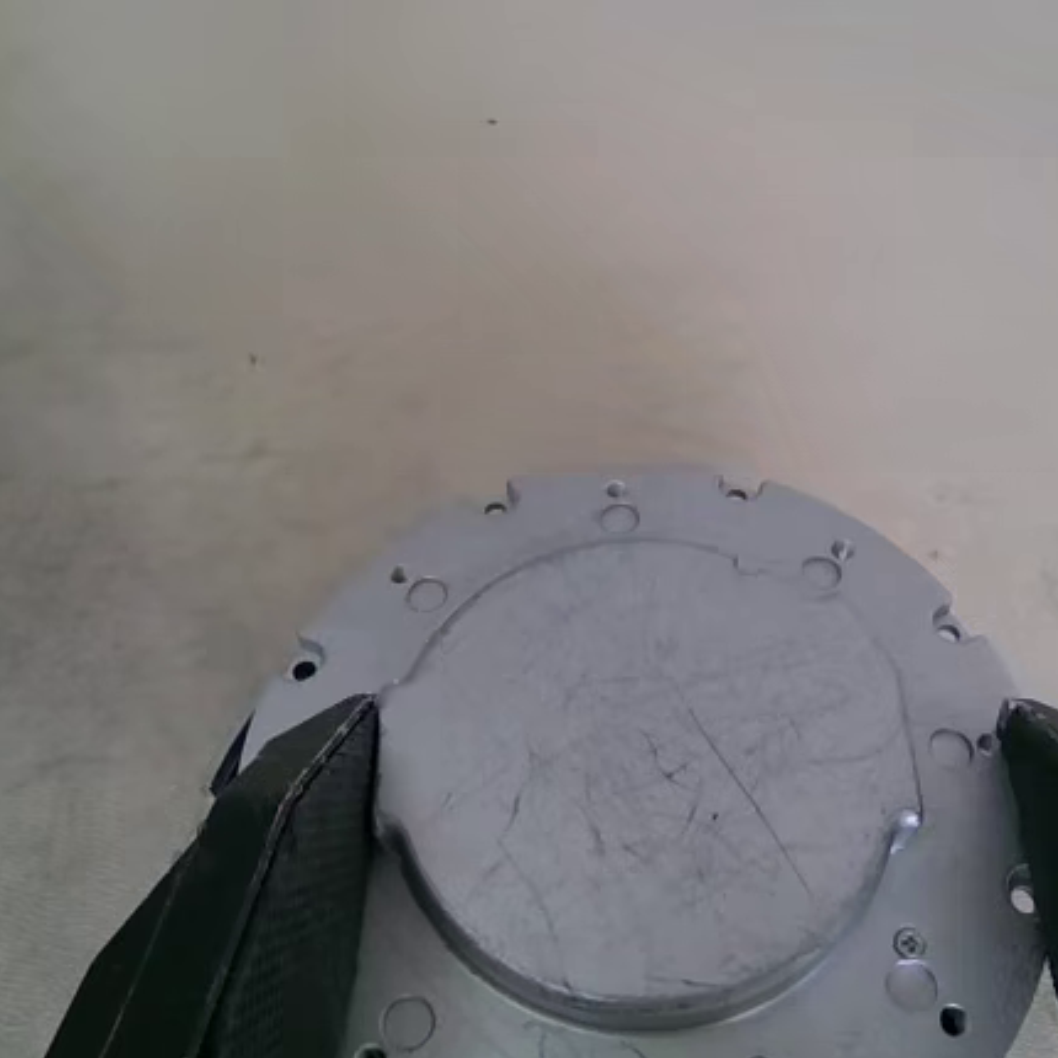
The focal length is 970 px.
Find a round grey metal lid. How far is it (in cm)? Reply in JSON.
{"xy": [692, 923], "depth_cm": 8.4}
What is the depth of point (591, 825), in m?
0.090
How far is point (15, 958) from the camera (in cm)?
11.6
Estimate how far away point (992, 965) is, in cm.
8.6
